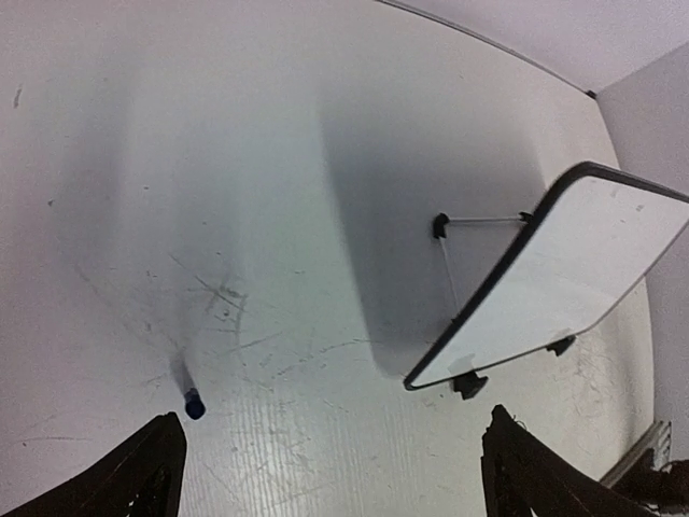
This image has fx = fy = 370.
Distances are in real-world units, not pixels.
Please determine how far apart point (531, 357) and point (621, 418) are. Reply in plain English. Estimated: 30.9 cm.
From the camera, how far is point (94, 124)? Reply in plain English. About 23.7 cm.
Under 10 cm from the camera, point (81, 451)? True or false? false
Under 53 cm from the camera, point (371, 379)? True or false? true
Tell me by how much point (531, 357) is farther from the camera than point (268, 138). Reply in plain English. The gap is 6.9 cm.
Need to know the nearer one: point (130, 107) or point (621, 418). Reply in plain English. point (130, 107)
